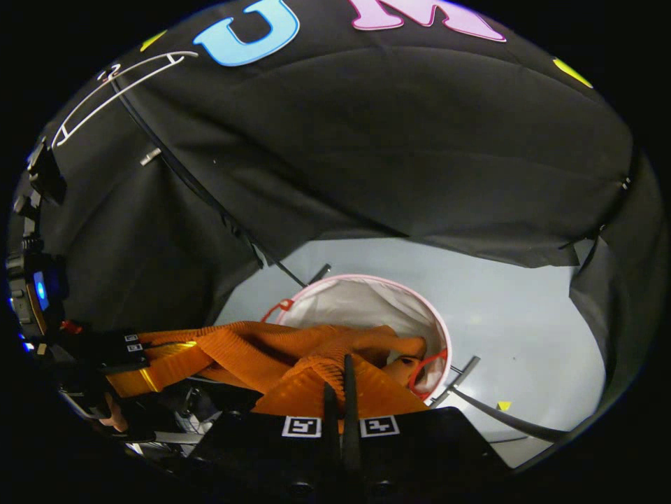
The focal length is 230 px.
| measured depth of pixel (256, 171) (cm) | 77.6 |
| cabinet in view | False. |
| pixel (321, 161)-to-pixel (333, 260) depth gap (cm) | 49.7 |
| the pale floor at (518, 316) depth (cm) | 61.5 |
